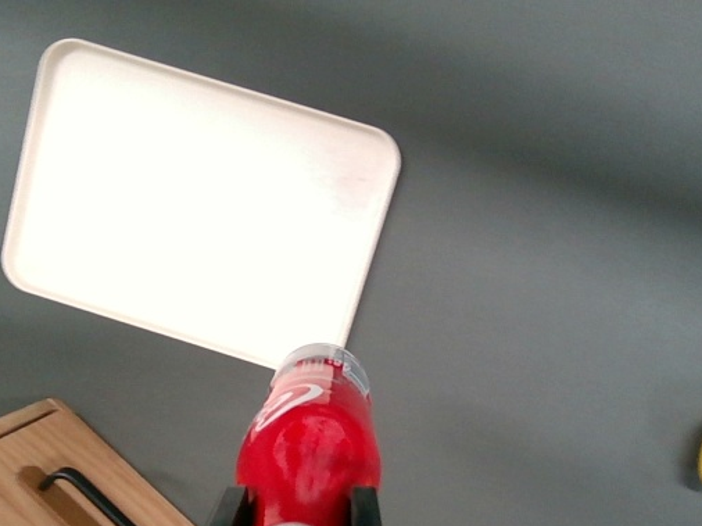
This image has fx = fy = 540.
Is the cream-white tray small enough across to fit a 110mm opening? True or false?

False.

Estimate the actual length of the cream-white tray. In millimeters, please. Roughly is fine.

The real-world length of the cream-white tray comes to approximately 386mm.

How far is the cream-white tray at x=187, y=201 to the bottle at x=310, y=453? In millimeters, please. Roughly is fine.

The segment joining the cream-white tray and the bottle has a length of 460mm.

